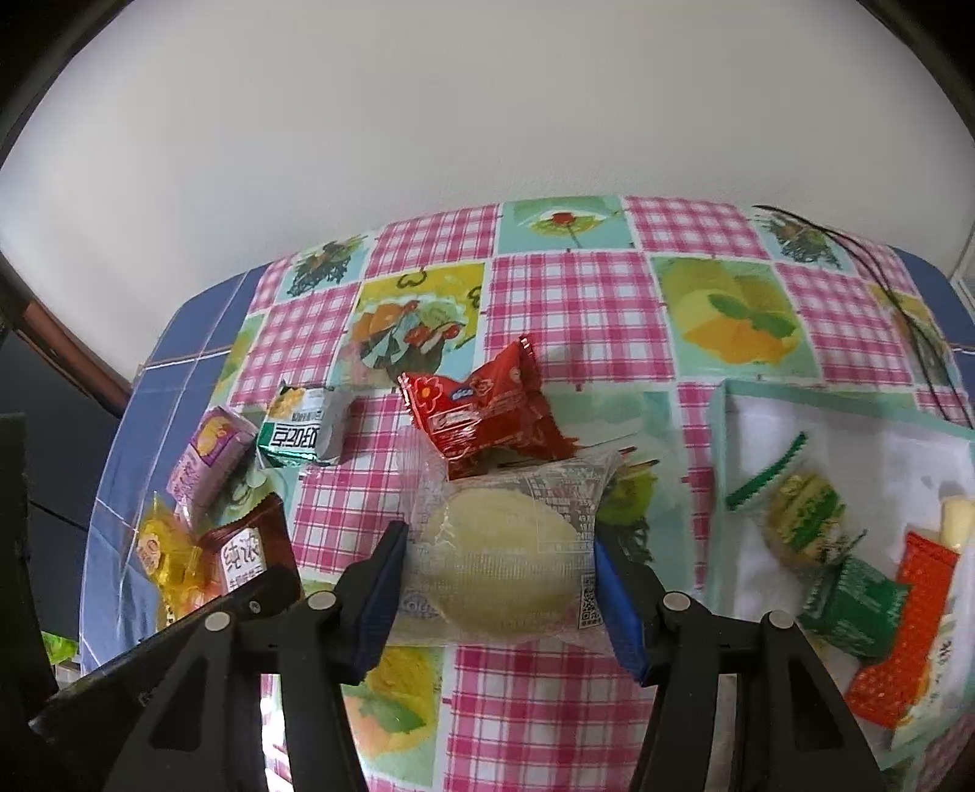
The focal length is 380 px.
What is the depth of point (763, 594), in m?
0.145
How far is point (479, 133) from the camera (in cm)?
26.8
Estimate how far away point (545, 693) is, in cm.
15.2
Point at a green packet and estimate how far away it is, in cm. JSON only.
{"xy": [303, 427], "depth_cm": 22.4}
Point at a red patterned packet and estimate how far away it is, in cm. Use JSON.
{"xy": [499, 408], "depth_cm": 18.0}
